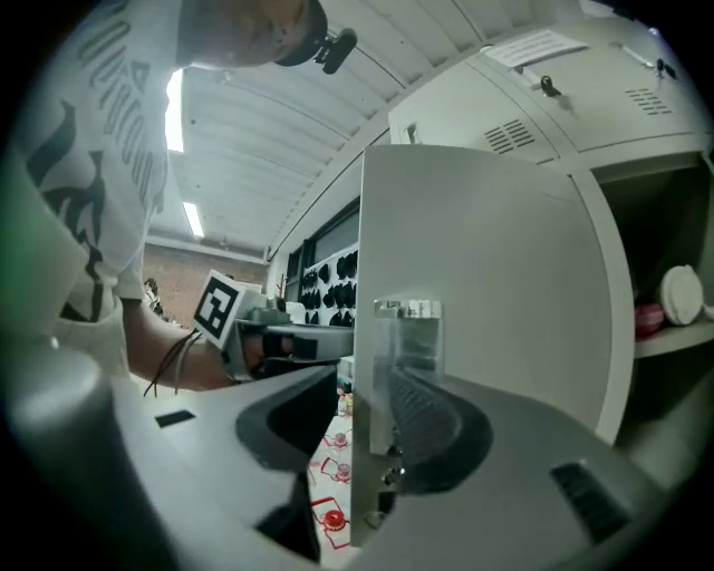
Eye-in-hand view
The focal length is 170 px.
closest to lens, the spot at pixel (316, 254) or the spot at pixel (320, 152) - the spot at pixel (320, 152)
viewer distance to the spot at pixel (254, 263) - 408 cm
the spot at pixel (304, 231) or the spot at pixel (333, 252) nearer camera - the spot at pixel (333, 252)
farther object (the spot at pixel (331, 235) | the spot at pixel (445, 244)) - the spot at pixel (331, 235)
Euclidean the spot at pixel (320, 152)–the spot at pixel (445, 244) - 207 cm
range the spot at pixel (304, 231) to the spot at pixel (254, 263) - 230 cm
